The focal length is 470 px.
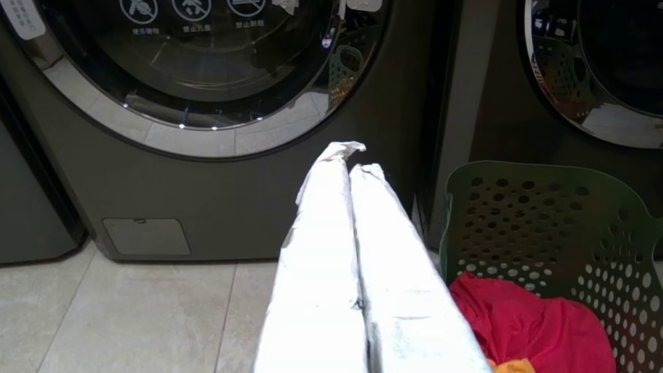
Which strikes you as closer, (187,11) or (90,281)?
(187,11)

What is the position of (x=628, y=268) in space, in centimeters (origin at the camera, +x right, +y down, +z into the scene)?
(40.4, 11.2, 66.4)

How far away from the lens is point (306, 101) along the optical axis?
738mm

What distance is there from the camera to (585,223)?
0.768m

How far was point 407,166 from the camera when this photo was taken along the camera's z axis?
861mm

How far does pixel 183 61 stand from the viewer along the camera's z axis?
2.284 feet

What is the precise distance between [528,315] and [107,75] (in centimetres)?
72.3

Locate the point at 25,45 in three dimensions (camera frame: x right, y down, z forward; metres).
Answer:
(-0.438, -0.202, 0.649)

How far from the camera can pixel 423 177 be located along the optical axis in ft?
3.085

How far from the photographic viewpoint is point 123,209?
34.48 inches

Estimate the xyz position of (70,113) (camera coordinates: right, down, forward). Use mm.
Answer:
(-421, -118, 734)

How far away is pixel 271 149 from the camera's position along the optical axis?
790 millimetres

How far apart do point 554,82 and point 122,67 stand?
63.8 cm

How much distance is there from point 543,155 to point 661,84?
7.19 inches

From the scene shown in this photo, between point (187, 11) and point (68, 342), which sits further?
point (68, 342)

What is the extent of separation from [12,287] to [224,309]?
47.3cm

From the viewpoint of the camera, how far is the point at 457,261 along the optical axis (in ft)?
2.830

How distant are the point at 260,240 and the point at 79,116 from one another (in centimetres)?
39.8

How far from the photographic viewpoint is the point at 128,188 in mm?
843

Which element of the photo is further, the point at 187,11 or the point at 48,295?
the point at 48,295

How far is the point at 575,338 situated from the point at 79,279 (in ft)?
3.061
